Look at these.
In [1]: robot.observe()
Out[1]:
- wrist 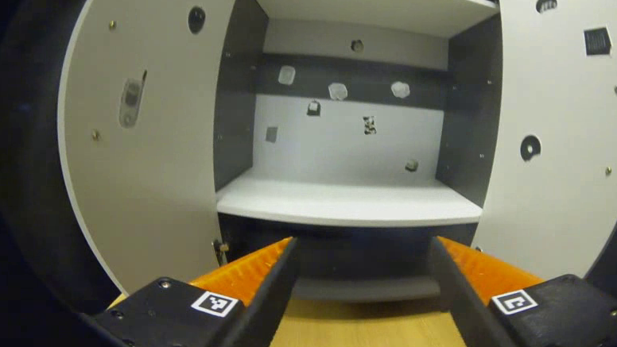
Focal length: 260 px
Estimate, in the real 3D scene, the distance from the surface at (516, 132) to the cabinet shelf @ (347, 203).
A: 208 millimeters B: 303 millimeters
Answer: B
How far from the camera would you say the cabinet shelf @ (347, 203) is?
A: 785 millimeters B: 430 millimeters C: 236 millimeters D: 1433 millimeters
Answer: B
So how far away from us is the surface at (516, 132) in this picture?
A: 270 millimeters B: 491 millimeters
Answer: A
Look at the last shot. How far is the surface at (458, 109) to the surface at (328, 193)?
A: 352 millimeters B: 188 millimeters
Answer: A
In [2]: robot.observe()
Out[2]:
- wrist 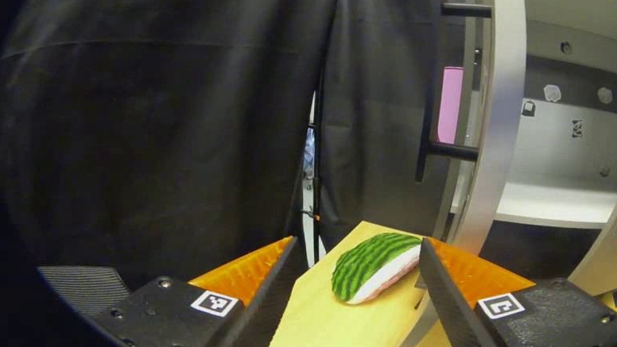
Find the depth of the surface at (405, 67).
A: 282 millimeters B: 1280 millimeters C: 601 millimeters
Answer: C
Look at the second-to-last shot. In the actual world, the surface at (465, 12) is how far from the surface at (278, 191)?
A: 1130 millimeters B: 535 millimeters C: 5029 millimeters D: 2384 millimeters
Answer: B
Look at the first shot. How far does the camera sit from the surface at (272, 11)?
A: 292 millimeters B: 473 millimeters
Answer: B
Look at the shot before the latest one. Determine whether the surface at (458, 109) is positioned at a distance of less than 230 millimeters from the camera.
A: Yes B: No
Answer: B
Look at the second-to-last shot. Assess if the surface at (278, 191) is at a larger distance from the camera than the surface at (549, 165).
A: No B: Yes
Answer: B
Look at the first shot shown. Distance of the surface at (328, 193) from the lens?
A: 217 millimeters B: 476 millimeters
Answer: B
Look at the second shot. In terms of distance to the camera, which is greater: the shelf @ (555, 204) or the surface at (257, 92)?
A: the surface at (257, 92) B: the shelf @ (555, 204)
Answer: A
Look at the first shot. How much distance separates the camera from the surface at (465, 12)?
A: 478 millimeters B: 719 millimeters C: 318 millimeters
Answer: C
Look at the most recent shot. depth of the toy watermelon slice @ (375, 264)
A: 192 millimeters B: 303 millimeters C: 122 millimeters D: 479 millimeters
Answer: D
